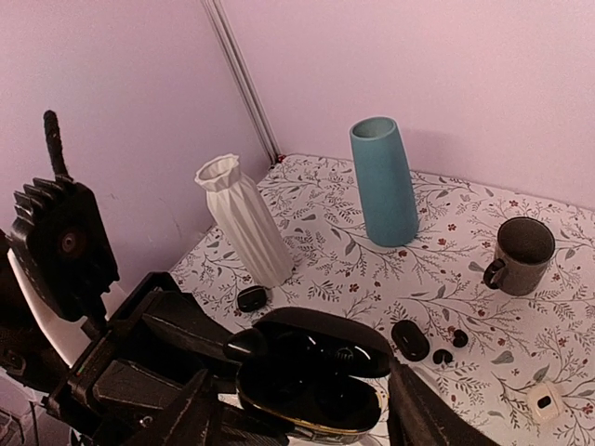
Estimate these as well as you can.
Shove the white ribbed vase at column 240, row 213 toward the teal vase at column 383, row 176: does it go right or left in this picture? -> Right
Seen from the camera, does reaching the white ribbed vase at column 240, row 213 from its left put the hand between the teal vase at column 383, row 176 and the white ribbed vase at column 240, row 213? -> No
